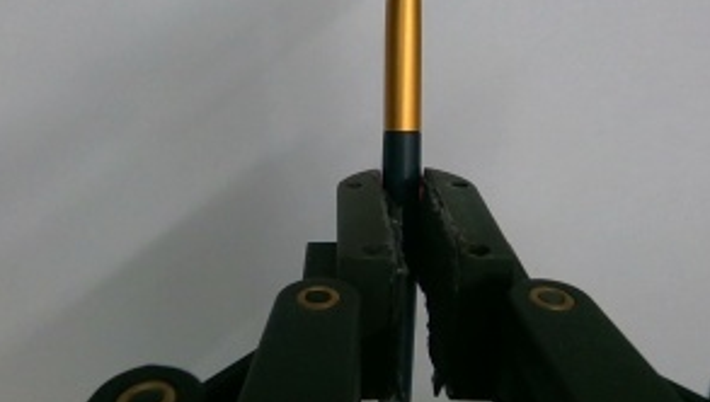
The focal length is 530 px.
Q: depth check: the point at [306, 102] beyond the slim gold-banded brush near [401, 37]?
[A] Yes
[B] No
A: [A] Yes
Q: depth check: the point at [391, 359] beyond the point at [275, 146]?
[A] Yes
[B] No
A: [B] No
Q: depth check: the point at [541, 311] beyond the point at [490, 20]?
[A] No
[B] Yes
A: [A] No
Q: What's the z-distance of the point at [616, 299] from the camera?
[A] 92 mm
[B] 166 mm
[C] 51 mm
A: [B] 166 mm
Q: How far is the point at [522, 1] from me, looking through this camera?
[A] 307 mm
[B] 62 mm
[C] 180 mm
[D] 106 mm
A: [C] 180 mm
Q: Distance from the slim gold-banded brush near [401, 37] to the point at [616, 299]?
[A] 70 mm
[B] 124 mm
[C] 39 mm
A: [B] 124 mm
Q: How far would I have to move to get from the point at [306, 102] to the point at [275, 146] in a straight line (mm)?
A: 17 mm
